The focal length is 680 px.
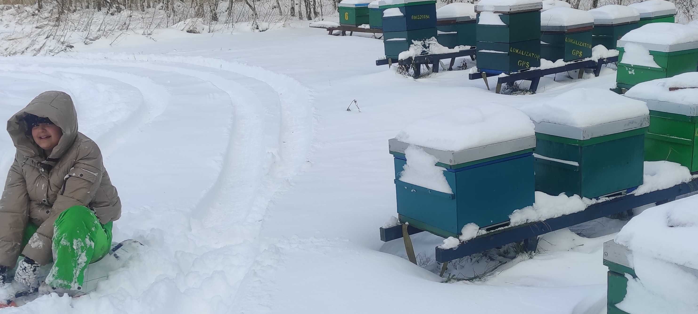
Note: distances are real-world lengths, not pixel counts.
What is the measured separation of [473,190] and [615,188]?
1.14 metres

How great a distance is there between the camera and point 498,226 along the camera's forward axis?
4085 millimetres

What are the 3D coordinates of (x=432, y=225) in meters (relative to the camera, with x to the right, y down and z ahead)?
(0.50, 0.42, 4.13)

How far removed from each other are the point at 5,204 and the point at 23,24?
1895 centimetres

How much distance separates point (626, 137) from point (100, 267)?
3381 mm

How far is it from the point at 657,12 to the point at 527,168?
271 inches

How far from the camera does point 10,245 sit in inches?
151

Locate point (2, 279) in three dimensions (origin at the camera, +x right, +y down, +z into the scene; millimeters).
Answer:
(-1906, 677, 3789)

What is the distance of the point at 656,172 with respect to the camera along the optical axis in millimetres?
4763

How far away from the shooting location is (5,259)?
383cm

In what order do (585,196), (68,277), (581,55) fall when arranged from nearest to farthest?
(68,277)
(585,196)
(581,55)

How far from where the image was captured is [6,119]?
26.4ft

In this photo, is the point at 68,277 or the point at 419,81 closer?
the point at 68,277

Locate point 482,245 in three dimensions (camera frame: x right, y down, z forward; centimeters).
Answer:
(78, 52, 400)

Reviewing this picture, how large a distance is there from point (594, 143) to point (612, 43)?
19.9ft

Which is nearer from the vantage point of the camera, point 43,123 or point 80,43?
point 43,123

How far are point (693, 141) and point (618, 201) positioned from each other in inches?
29.6

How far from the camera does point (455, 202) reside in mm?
3872

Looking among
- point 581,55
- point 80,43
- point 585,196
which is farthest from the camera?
point 80,43

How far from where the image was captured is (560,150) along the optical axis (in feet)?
14.4

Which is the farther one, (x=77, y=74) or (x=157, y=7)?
(x=157, y=7)

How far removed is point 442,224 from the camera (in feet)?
13.3

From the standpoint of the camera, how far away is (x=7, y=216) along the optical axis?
3878 millimetres
